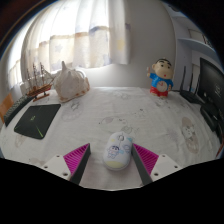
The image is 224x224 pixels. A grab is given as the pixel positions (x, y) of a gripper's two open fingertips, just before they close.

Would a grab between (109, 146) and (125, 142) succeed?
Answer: No

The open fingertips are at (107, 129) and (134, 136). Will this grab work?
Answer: No

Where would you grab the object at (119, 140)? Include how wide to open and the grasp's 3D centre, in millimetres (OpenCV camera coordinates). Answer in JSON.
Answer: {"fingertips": [[101, 147], [132, 153]], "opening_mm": 76, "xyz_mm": [11, 92, 192]}

